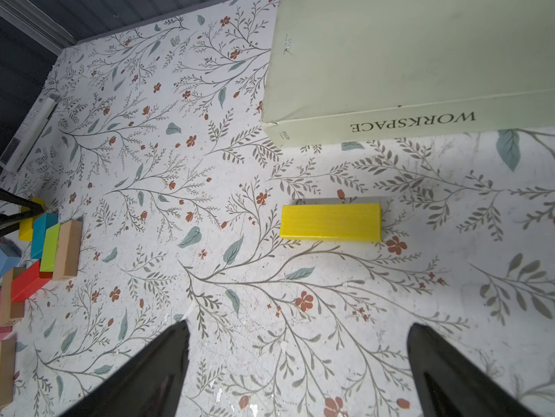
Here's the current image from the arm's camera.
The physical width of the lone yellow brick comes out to 0.03 meters.
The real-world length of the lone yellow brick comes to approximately 0.09 meters.
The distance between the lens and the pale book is 0.19 meters.
